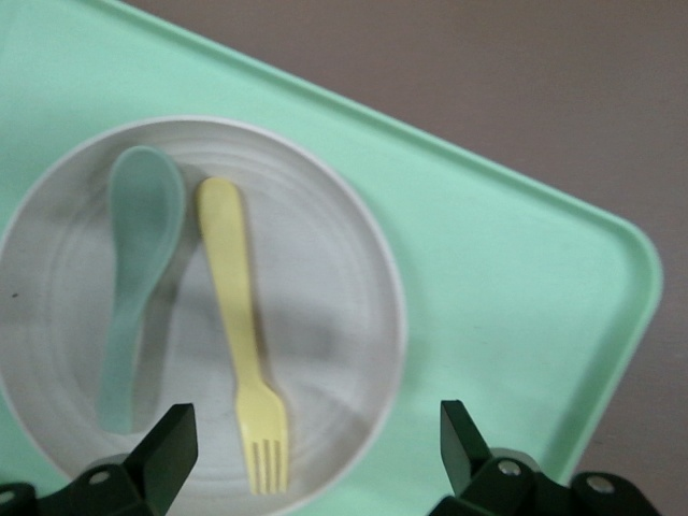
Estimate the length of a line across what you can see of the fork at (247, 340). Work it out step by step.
Physical size ≈ 16.7 cm
Endpoints: (216, 178), (276, 492)
Apparent size = √((276 − 216)² + (492 − 178)²) = 320 px
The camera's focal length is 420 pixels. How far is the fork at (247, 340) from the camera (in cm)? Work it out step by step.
Depth = focal length × physical size / apparent size = 420 × 16.7 / 320 = 21.9 cm
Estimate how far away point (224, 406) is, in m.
0.223
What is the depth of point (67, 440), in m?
0.220
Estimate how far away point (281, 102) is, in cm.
20.9
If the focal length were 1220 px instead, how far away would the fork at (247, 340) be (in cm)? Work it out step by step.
Depth = focal length × physical size / apparent size = 1220 × 16.7 / 320 = 63.7 cm
